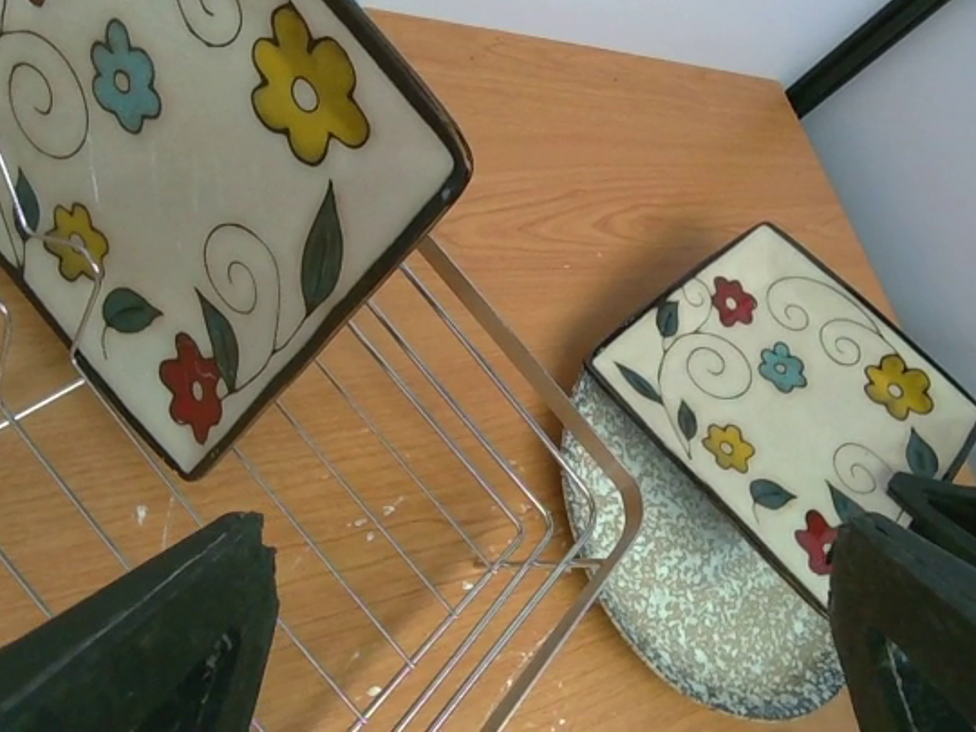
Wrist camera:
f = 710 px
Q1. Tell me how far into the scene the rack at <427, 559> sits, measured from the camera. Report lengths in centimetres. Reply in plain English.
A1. The depth of the rack at <427, 559> is 37.4 cm.

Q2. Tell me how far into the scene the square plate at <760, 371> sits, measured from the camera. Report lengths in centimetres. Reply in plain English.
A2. The depth of the square plate at <760, 371> is 48.0 cm.

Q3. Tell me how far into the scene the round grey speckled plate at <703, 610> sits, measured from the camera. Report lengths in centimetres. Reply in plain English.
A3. The depth of the round grey speckled plate at <703, 610> is 43.7 cm.

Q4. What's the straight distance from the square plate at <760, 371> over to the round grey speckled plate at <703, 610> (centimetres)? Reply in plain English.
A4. The actual distance between the square plate at <760, 371> and the round grey speckled plate at <703, 610> is close to 15.8 cm.

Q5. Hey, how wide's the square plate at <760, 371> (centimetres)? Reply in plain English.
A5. For the square plate at <760, 371>, the width is 20.2 cm.

